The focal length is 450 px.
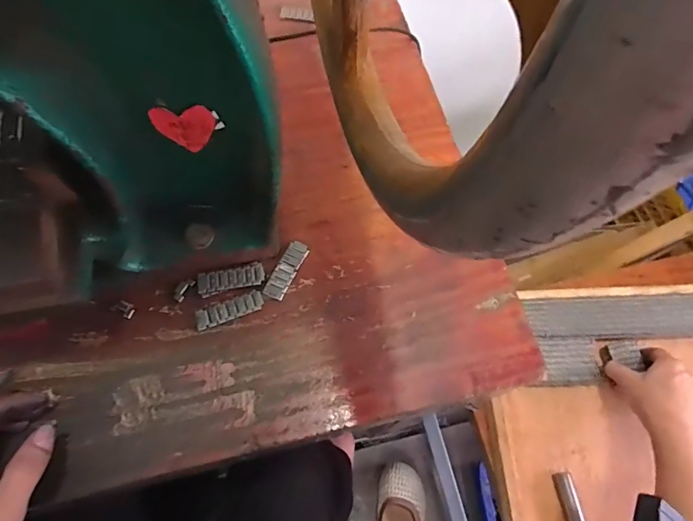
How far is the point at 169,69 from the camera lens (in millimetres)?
292

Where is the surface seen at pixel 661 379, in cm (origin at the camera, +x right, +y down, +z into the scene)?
(32.9, 12.4, 46.8)

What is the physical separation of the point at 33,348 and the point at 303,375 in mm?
216

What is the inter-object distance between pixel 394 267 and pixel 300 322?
0.307ft

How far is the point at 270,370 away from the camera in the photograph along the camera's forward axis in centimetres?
34.5

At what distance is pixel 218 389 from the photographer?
340 millimetres

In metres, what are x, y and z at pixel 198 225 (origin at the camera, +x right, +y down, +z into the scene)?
(-0.122, -0.029, 0.369)

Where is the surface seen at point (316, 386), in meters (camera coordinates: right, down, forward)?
(-0.023, 0.096, 0.340)

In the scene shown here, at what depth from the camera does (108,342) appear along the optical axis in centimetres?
35.4

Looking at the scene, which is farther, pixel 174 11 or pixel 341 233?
pixel 341 233

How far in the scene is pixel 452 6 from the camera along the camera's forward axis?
78.0cm

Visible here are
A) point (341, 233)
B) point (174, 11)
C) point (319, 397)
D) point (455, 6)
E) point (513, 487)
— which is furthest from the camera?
point (455, 6)

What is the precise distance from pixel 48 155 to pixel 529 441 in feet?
1.774

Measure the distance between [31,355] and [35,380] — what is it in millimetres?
28

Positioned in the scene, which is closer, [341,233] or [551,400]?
[341,233]

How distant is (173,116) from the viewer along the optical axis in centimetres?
29.3

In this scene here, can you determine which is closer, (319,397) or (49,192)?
(49,192)

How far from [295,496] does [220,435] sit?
0.191m

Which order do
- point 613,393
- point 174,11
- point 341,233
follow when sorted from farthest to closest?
point 613,393 → point 341,233 → point 174,11

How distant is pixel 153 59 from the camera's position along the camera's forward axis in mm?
279

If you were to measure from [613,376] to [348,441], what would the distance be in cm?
49.3

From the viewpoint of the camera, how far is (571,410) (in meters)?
0.536

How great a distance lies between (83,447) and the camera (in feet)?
1.049
